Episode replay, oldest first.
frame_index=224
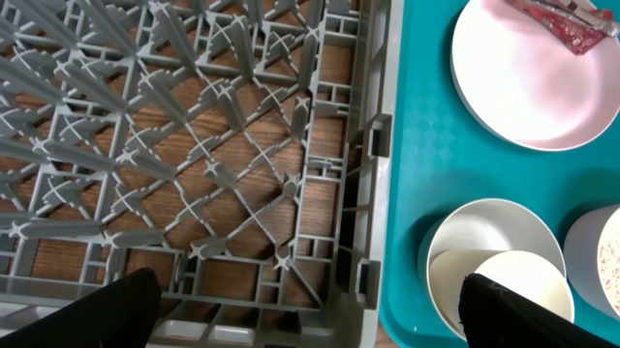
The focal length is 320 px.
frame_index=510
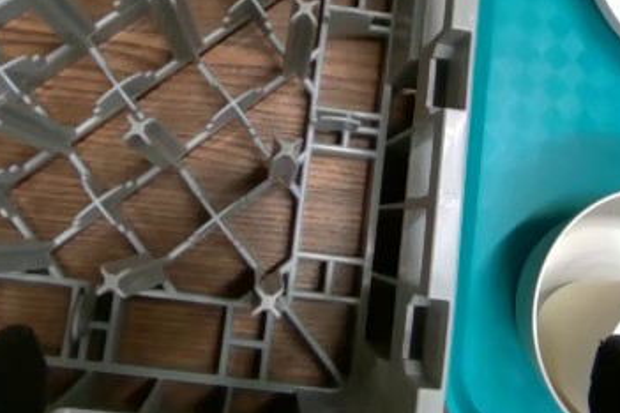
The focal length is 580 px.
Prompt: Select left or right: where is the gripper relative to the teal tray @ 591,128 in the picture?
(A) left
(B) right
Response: (A)

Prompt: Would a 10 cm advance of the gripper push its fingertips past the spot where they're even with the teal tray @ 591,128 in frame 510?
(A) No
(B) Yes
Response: (A)

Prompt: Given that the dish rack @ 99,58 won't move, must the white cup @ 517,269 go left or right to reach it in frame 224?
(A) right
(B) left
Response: (B)

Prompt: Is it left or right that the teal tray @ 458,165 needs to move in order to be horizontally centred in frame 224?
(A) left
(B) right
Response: (A)

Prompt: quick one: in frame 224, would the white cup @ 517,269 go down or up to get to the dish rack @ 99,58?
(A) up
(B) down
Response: (A)

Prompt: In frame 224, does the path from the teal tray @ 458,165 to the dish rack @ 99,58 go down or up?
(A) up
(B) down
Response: (A)

